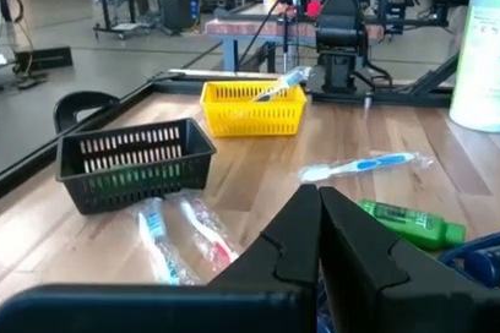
* **the green bottle located at column 434, row 234 lateral offset from the fingertips:** 12.5 cm right
* **the green bottle located at column 434, row 234 ahead of fingertips along the gripper's pointing direction:** 20.5 cm
* **the green bottle located at column 434, row 234 vertical offset from gripper line, gripper frame:** 14.0 cm down
